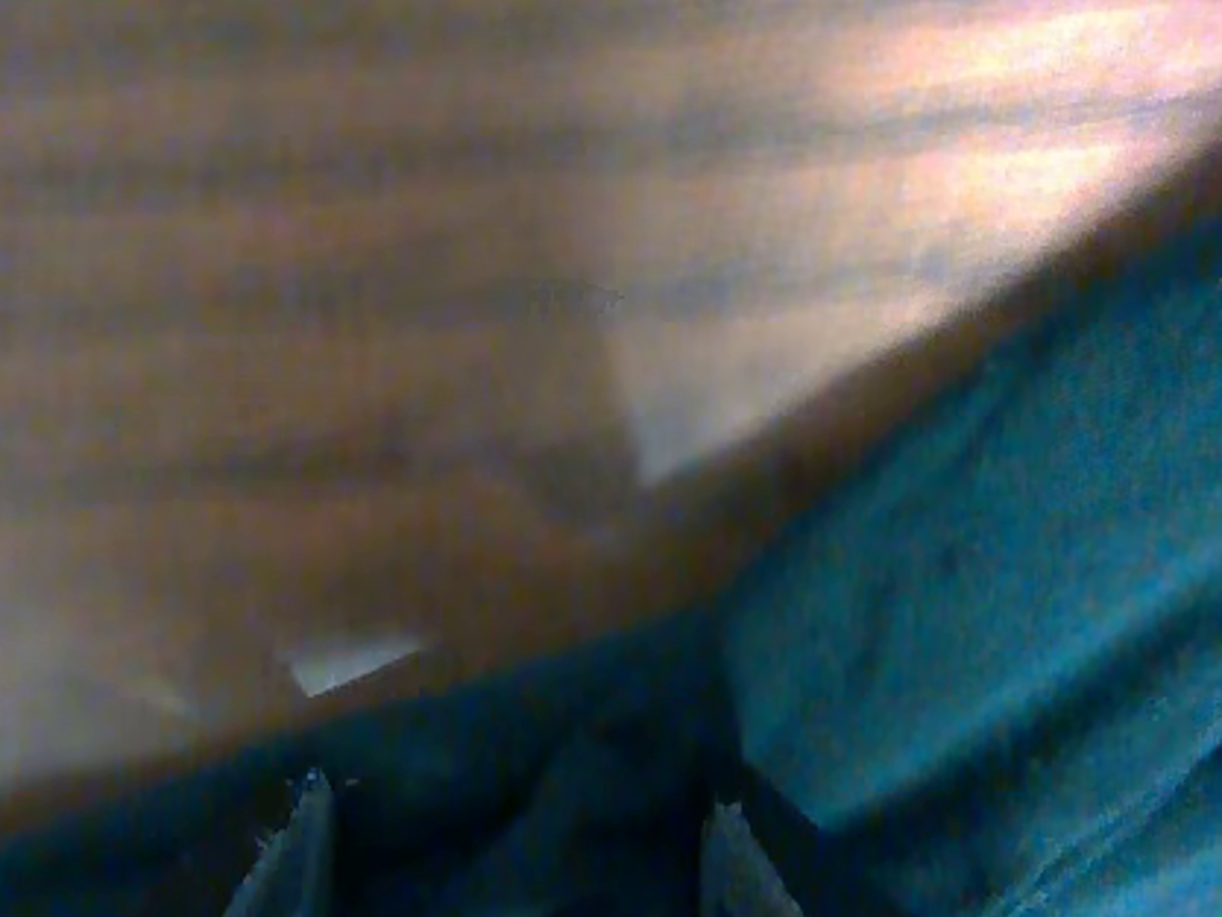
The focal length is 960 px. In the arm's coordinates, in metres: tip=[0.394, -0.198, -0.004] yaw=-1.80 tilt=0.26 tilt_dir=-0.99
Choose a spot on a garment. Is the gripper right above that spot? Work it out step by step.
Garment: pixel (1059, 663)
Spot straight below the gripper: (483, 798)
Error right in the image ~ 0.059 m
Error up in the image ~ 0.014 m
Image right, in the arm's axes = (cos(yaw), sin(yaw)) = (cos(-1.80), sin(-1.80)) = (-0.227, -0.974)
Image up, in the arm's axes = (-sin(yaw), cos(yaw)) = (0.974, -0.227)
Move = error right * image right + error up * image up = 0.059 * (-0.227, -0.974) + 0.014 * (0.974, -0.227) = (0.000, -0.061) m
Target = tip + move = (0.394, -0.198) + (0.000, -0.061) = (0.394, -0.259) m
Distance to move = sqrt(0.000**2 + (-0.061)**2) = 0.061 m
Lined up (within 0.02 m)? 0.061 >= 0.02, so no
